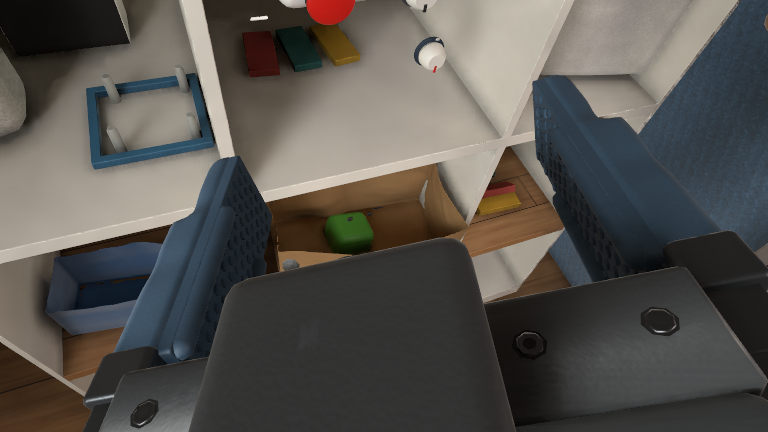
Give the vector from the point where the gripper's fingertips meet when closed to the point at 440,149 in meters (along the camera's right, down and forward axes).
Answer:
(0.104, -0.104, 0.724)

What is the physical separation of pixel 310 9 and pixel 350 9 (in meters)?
0.055

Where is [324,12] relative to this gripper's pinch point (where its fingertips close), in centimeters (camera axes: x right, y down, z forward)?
(-7.9, -24.3, 45.1)

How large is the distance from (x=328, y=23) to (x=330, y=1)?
0.033m

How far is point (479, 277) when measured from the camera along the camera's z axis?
1.762m

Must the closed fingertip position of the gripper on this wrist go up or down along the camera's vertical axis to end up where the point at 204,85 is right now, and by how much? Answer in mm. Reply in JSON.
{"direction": "up", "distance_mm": 139}

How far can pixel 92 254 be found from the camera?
1068 millimetres

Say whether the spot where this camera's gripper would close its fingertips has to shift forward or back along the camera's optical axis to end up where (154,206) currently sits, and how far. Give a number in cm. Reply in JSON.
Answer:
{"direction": "forward", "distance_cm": 58.0}

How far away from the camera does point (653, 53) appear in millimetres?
1013

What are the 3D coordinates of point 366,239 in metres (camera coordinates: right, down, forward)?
(-0.046, 0.061, 1.222)

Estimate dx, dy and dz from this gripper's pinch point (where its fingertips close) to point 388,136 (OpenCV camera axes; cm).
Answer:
(0.7, -12.9, 72.8)

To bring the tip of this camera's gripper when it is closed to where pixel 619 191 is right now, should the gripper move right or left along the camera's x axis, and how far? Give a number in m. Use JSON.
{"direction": "right", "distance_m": 0.048}

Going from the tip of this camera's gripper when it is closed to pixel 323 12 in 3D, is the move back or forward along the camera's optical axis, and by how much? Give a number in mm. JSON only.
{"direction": "forward", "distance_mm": 450}

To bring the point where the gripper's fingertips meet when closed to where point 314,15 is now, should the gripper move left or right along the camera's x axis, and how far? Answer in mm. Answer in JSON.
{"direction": "left", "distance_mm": 92}

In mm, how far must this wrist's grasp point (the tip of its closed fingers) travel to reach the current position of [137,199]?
703

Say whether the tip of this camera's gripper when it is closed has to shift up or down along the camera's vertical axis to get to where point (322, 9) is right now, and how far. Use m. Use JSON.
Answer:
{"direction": "up", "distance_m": 0.245}

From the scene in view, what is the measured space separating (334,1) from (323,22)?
3.3 centimetres

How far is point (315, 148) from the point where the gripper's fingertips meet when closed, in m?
0.708

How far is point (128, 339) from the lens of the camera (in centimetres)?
10.2

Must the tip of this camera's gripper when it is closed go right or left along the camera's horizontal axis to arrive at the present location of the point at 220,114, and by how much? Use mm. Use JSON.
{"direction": "left", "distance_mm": 218}
